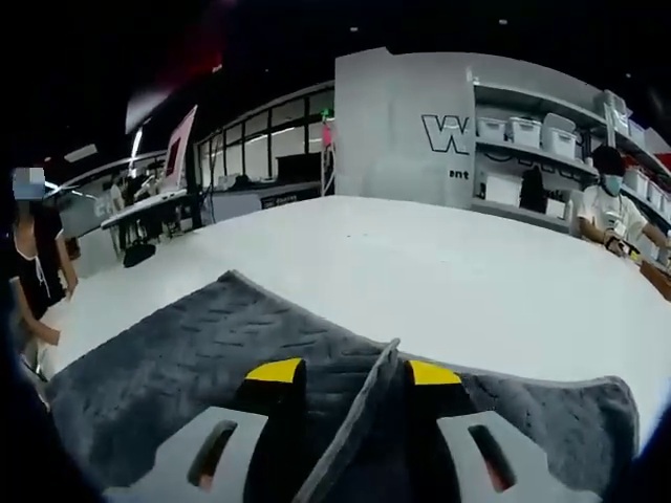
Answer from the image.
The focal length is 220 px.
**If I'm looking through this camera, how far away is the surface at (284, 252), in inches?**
About 14.3 in

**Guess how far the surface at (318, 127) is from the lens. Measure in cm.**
About 327.5 cm

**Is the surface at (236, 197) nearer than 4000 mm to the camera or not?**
Yes

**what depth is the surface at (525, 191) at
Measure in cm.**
About 151.7 cm

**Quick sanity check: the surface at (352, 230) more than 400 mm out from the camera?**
Yes

